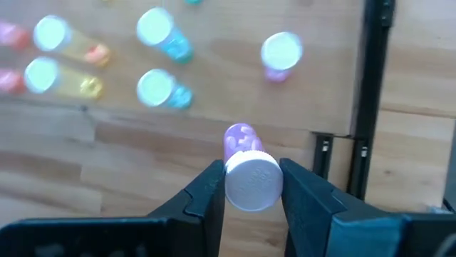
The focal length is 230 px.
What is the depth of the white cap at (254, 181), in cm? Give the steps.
Physical span ~ 2.7 cm
Edge pixels: (254, 150), (254, 210)
Span in pixels = 210 - 150 = 60 px
Distance from the camera = focal length * physical span / span in pixels = 230 * 2.7 / 60 = 10.3 cm
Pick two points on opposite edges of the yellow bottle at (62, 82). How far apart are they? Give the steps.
Physical span ~ 2.6 cm
Edge pixels: (61, 95), (65, 66)
Span in pixels = sqrt((65 - 61)**2 + (95 - 66)**2) = 29 px
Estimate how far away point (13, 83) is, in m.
0.250
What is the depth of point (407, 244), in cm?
3.8
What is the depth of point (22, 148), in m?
0.427
